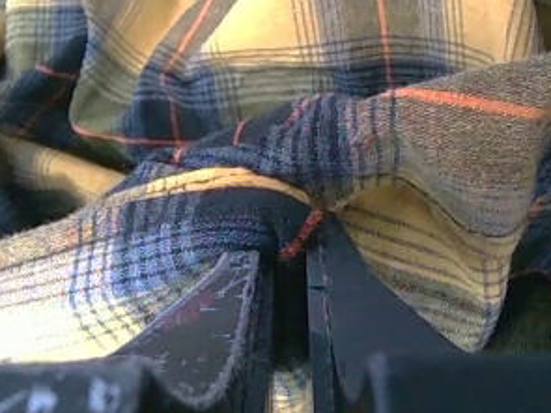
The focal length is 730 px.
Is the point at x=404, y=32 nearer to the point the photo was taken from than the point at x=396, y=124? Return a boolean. False
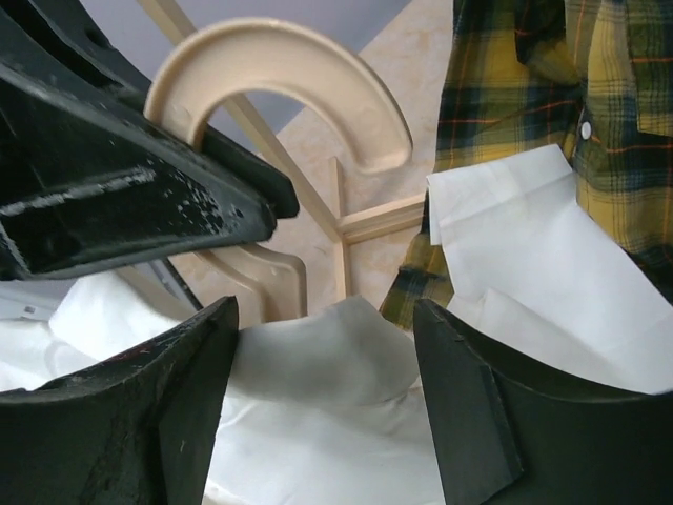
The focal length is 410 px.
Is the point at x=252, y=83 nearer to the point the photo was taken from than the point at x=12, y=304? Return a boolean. True
